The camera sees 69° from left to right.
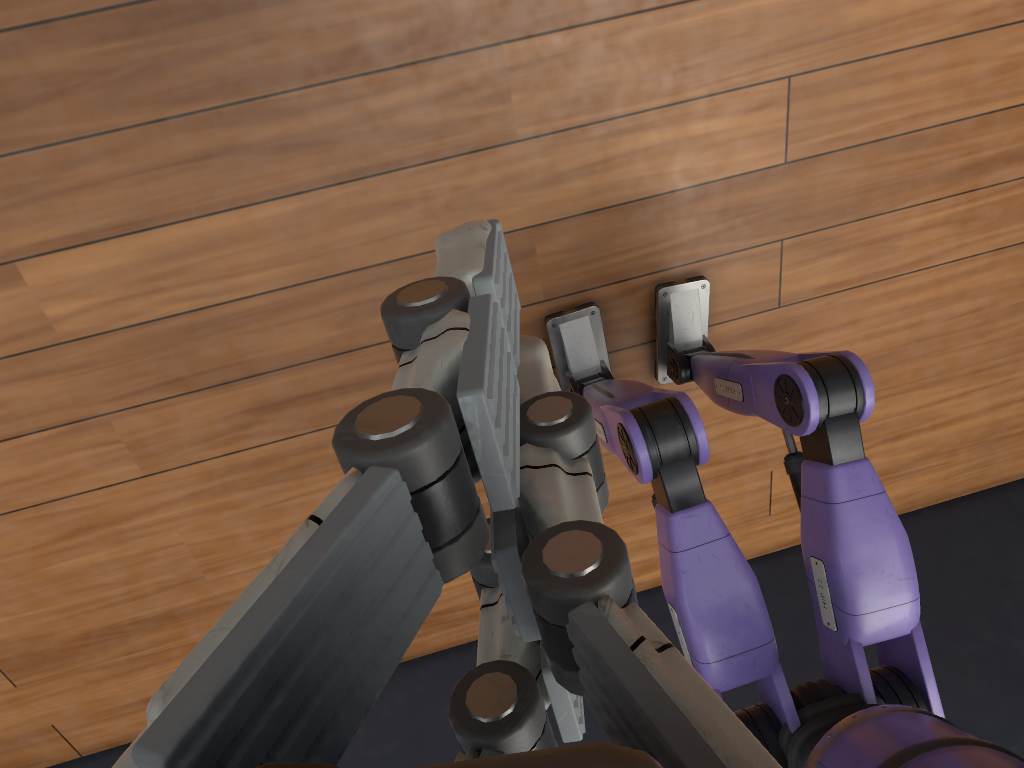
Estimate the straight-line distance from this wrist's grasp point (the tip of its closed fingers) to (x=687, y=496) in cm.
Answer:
77.0

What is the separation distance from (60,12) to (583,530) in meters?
1.107

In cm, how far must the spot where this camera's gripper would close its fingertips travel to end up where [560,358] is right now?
118.1

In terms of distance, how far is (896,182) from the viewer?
1.314m

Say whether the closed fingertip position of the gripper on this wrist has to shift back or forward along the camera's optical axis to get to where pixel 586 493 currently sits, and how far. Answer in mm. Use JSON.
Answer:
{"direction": "back", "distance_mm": 34}

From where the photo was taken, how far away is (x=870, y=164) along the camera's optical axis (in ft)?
4.209

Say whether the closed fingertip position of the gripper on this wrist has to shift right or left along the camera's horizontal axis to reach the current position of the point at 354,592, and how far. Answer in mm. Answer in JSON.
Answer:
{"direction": "left", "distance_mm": 17}

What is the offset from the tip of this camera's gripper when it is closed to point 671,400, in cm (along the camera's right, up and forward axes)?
(19.3, -1.4, 74.5)

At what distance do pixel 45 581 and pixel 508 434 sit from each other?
1.585 metres

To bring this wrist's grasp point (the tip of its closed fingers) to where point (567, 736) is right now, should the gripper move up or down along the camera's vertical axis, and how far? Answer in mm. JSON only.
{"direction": "down", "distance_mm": 55}

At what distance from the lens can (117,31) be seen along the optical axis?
3.097ft

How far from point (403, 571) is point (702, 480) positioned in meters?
1.597

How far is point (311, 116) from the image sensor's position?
104.7cm

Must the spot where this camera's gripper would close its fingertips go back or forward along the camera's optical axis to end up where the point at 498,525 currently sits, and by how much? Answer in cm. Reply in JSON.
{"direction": "back", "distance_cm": 4.3}

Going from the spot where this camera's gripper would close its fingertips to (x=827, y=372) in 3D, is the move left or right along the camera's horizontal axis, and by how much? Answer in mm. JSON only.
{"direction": "right", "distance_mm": 381}

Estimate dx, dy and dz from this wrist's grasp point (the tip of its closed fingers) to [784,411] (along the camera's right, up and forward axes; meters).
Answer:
(0.346, -0.029, 0.790)

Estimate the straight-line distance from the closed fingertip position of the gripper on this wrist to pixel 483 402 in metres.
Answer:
0.062

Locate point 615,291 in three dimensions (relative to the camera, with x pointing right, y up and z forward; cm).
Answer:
(18.3, 16.4, 130.9)

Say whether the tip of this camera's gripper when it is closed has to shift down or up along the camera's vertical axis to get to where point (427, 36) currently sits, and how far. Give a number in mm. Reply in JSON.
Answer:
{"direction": "up", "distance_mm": 487}

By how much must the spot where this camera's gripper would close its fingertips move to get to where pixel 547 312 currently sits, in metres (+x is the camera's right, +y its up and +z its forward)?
(0.061, 0.132, 1.148)
